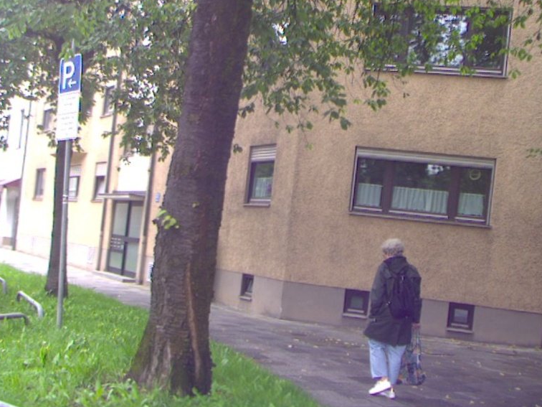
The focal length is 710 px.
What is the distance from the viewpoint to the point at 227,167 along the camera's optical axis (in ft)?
18.0

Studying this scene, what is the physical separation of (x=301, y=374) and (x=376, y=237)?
20.5 feet

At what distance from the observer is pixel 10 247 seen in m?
33.0

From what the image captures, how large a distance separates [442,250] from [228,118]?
9074mm

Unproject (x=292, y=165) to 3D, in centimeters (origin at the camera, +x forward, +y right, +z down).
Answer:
(1437, 43, -72)

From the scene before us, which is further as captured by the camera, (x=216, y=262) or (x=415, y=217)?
(x=415, y=217)

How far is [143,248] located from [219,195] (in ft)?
48.6

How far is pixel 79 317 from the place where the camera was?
9.68 meters

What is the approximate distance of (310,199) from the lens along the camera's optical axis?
46.6ft

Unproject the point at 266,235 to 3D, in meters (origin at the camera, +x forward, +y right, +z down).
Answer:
(14.92, -0.10, 0.66)

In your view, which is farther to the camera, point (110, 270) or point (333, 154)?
point (110, 270)

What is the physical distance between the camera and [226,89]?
5.39 m

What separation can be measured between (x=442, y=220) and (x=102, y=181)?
14022 millimetres

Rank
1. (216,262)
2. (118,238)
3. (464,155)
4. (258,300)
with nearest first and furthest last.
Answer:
(216,262), (464,155), (258,300), (118,238)

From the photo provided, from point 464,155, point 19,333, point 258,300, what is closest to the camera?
point 19,333

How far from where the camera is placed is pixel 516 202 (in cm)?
1337

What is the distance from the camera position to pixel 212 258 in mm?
5441

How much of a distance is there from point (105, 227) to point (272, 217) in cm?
966

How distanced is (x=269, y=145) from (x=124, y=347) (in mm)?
9009

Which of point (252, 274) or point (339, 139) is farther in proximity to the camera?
point (252, 274)

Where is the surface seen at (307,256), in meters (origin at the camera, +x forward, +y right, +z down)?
(14.09, 0.72, 1.02)

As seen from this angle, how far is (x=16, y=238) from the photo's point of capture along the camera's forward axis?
31.8m

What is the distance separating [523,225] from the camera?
524 inches
